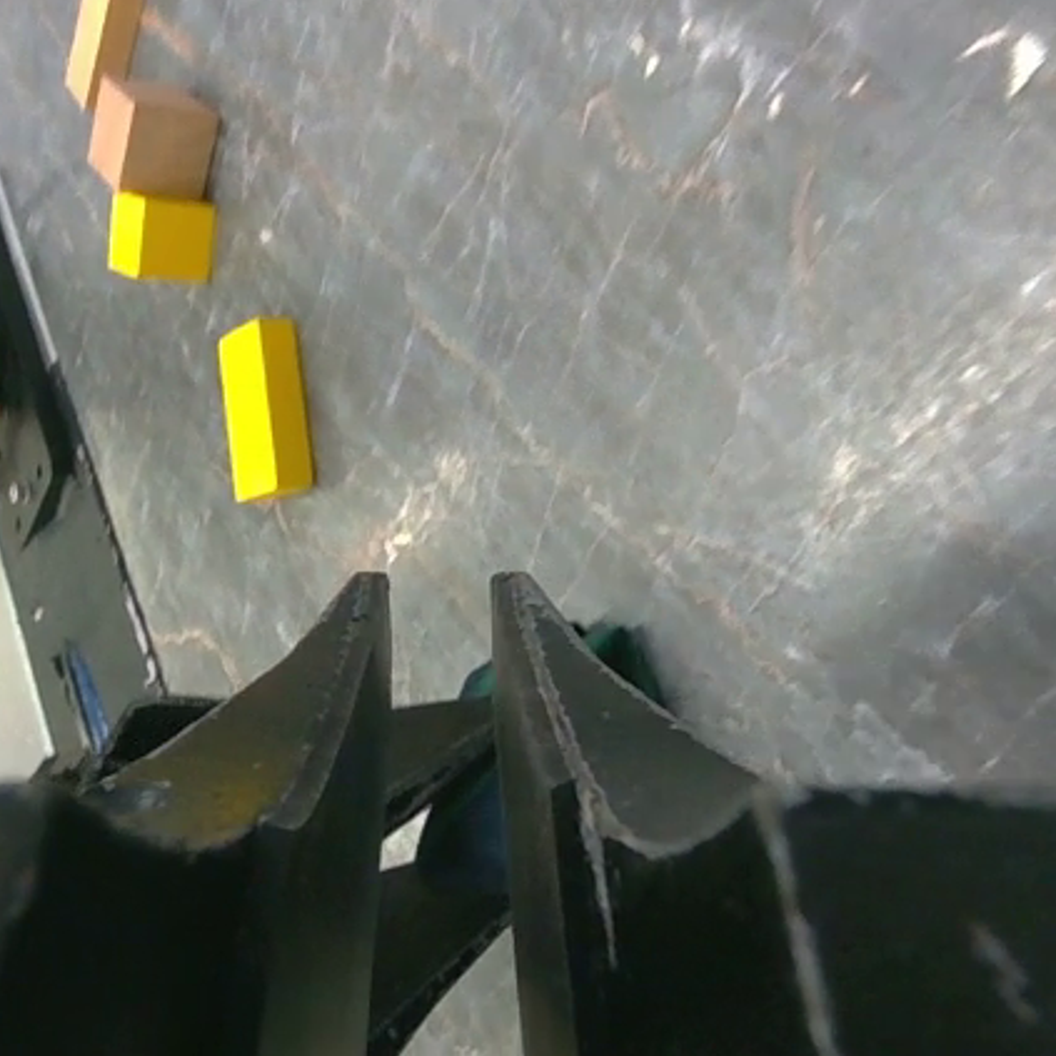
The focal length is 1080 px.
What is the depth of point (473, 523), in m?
0.259
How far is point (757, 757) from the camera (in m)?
0.199
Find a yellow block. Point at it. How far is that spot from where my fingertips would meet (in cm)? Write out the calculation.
Where the fingertips would meet: at (439, 589), depth ≈ 15.0 cm
Yellow block: at (260, 358), depth ≈ 31.0 cm
Ahead = object depth - fingertip depth = 31.0 - 15.0 = 16.0 cm
Right of the fingertips ≈ -5.3 cm
Down from the fingertips ≈ -4.8 cm
Straight-line distance = √(ahead² + right² + down²) = √(16.0² + (-5.3)² + (-4.8)²) = 17.5 cm
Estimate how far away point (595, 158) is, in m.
0.223
